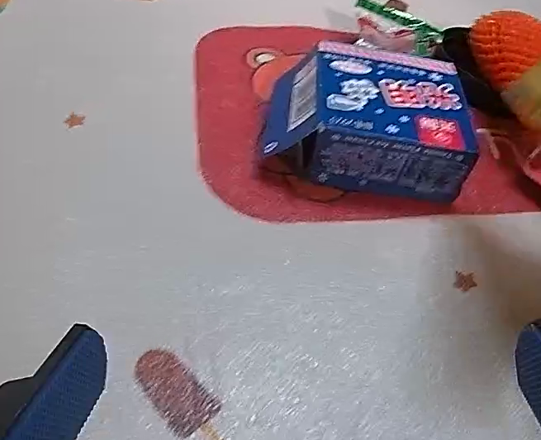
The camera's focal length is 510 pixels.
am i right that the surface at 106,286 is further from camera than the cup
Not in view
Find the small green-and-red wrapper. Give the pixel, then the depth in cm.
386,23, 33 cm
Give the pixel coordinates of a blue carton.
377,126
